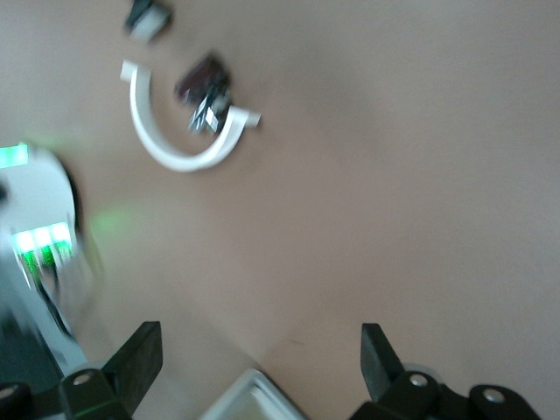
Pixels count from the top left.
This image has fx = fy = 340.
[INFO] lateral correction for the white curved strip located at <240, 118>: left
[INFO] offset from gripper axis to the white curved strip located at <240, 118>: left 1.3 inches, up 5.7 inches
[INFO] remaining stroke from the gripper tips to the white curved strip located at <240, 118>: 7.9 inches
